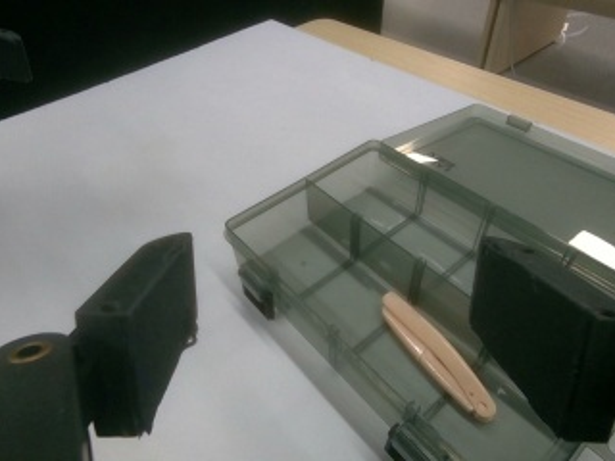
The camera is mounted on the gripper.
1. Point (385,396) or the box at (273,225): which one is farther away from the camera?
box at (273,225)
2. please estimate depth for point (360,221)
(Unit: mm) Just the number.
249
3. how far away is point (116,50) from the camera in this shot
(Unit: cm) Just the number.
51.1
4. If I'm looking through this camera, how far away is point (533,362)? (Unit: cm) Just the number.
7.8
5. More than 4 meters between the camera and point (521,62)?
No.
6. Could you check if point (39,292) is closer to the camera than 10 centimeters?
No.
